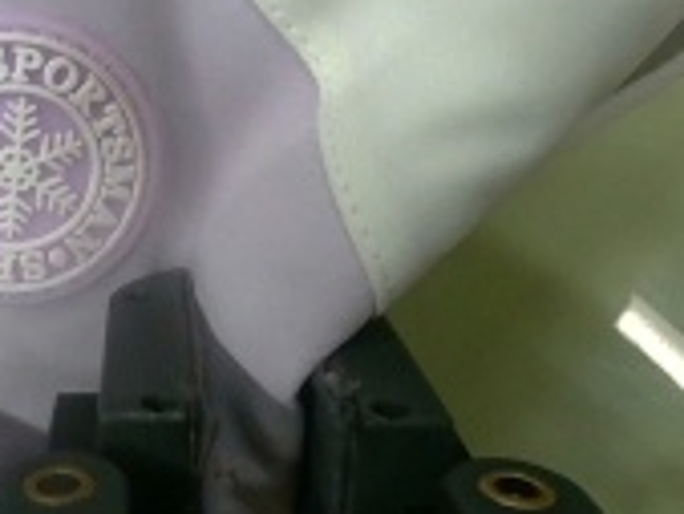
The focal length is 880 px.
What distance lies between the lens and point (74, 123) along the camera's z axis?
88mm

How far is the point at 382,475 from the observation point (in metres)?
0.08

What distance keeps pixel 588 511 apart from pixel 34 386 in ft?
0.18

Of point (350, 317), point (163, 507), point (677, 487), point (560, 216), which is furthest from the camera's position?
point (560, 216)

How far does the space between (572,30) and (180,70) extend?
37 millimetres

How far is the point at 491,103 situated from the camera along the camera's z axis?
89 mm

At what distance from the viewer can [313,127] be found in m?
0.09

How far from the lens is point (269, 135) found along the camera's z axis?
0.302ft

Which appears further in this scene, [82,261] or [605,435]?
[605,435]

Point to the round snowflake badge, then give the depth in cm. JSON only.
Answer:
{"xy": [10, 163], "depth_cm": 8.7}

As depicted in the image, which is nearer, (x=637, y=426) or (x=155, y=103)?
(x=155, y=103)

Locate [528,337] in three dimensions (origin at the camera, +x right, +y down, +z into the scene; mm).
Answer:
(34, 15, 175)

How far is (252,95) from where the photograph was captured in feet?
0.30

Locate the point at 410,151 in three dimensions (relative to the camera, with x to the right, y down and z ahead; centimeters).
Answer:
(0.6, -1.0, 9.0)

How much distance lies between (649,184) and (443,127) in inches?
4.21

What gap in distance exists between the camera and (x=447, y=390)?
0.17 metres

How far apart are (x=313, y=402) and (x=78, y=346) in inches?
1.04

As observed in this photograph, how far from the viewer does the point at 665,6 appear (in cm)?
9.0
